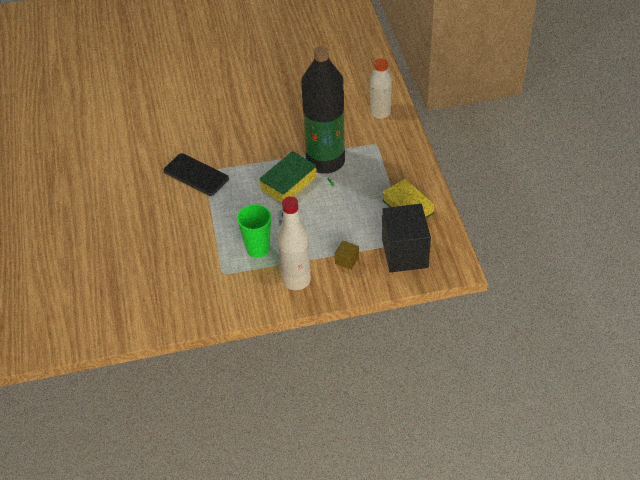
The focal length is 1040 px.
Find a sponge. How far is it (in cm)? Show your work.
Pixel: (407, 197)
Opposite edges: (386, 189), (433, 203)
Size in pixels = √((433 - 386)² + (203 - 189)²) = 49 px
Real size ≈ 10.5 cm
Depth = focal length × real size / size in pixels = 1040 × 10.5 / 49 = 222.9 cm
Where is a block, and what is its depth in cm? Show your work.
Pixel: (346, 255)
Opposite edges: (342, 266), (351, 243)
Size in pixels = √((351 - 342)² + (266 - 243)²) = 25 px
Real size ≈ 5.1 cm
Depth = focal length × real size / size in pixels = 1040 × 5.1 / 25 = 212.2 cm
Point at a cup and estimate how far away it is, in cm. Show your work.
Pixel: (255, 229)
Opposite edges: (254, 204), (254, 257)
Size in pixels = 257 - 204 = 53 px
Real size ≈ 11.1 cm
Depth = focal length × real size / size in pixels = 1040 × 11.1 / 53 = 217.8 cm
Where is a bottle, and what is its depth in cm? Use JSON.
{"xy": [380, 90], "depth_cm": 234.5}
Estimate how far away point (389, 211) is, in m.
2.092
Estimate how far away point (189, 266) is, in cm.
214.3
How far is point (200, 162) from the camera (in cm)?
232.5
